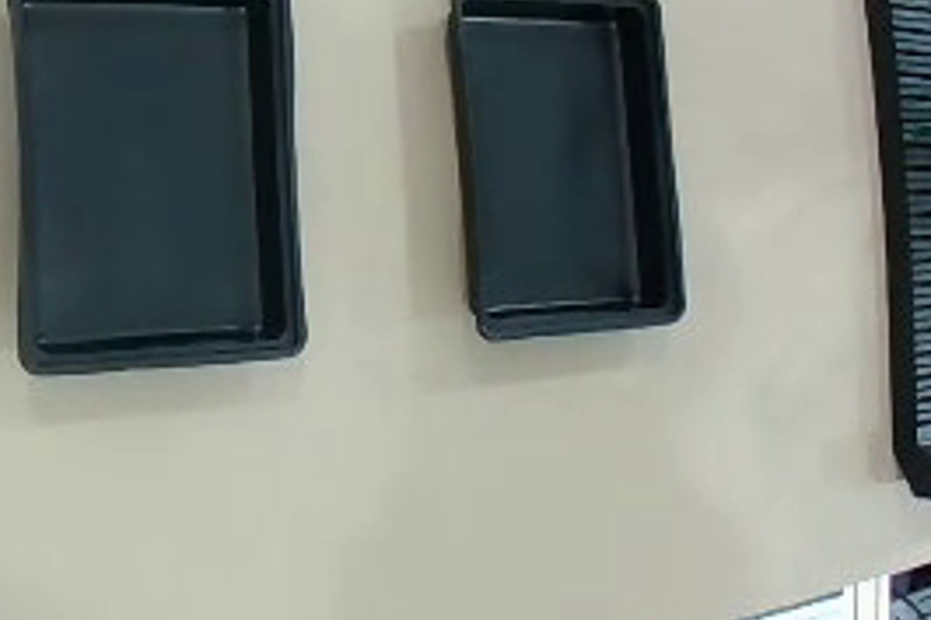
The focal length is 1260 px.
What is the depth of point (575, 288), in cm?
69.6
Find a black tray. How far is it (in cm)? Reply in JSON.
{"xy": [152, 64], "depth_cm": 59.9}
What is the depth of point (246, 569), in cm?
63.6
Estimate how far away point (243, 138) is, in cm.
61.8
